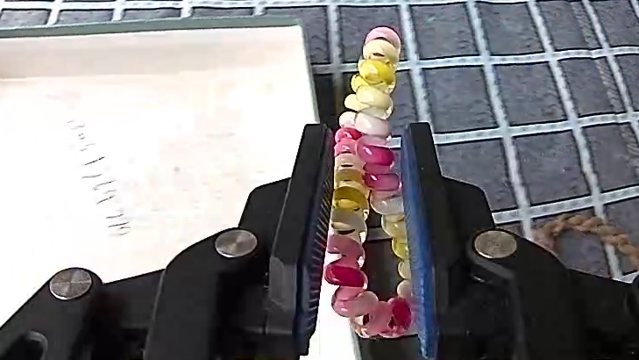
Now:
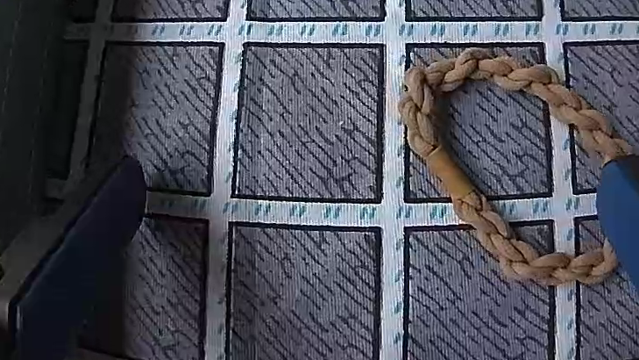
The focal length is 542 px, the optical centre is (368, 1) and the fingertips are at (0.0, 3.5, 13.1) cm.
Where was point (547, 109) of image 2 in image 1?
[602, 238]
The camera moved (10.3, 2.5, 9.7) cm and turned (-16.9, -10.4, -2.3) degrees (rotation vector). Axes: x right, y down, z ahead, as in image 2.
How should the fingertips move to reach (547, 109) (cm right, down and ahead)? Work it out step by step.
In image 1: (602, 238)
Lens distortion: too large to triangulate
Depth ~ 12.2 cm
Right of the camera ~ 4.2 cm
Down from the camera ~ 2.6 cm
Offset = (right, down, depth) - fingertips = (4.2, 2.6, 12.2) - (0.0, 3.5, 13.1) = (4.2, -0.9, -0.9) cm
Between the fingers? maybe
